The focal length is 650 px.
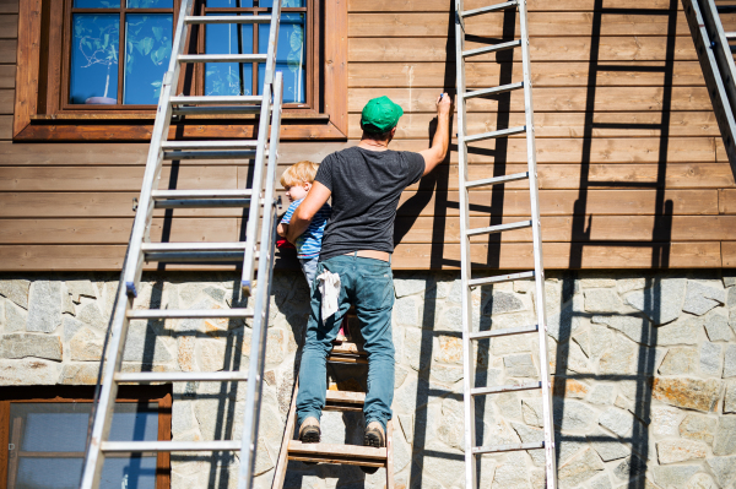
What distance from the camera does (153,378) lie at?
8.70ft

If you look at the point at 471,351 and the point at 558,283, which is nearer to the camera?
the point at 471,351

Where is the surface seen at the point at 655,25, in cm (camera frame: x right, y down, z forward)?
(192, -147, 433)

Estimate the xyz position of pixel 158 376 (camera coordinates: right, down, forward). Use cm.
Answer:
(-86, 54, 266)

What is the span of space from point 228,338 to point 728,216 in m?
3.25

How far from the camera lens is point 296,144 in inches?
165

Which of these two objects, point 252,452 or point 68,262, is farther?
point 68,262

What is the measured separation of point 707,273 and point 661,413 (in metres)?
0.93

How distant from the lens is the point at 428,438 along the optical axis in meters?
3.91

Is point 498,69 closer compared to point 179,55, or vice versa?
point 179,55

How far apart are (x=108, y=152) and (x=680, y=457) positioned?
401 centimetres

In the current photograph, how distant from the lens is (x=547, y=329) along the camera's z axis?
13.2 ft

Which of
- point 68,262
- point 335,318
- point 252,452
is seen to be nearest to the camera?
point 252,452

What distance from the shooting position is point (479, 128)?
4.25 metres

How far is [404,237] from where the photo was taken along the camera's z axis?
13.5ft

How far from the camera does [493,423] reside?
391 cm

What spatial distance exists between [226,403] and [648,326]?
2.64 meters

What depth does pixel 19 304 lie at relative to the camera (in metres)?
4.05

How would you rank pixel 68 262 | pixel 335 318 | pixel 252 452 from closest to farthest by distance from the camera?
pixel 252 452 < pixel 335 318 < pixel 68 262

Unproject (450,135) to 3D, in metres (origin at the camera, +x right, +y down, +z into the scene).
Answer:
(0.54, -0.71, 4.21)

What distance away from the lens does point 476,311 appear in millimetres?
4043

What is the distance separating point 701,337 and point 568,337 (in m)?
0.81

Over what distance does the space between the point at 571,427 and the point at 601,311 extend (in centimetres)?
73
